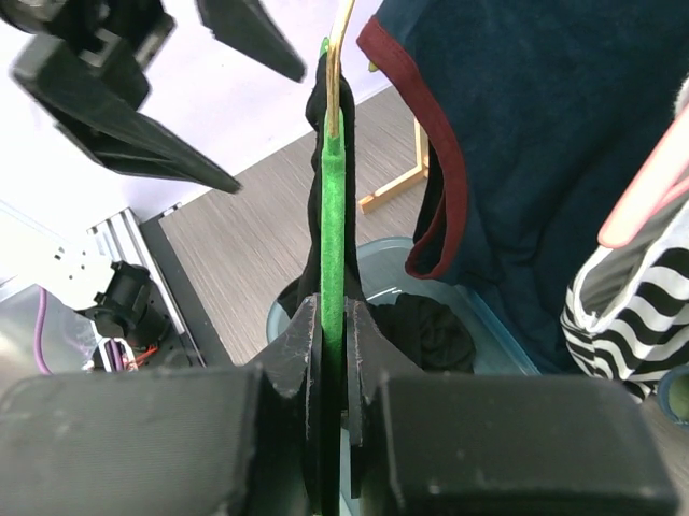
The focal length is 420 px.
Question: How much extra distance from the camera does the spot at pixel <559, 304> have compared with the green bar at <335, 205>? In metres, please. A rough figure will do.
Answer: Around 0.36 meters.

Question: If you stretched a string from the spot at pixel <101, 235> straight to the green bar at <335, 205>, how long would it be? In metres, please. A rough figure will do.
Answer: Around 0.83 meters.

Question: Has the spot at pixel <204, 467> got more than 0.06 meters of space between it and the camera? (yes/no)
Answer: No.

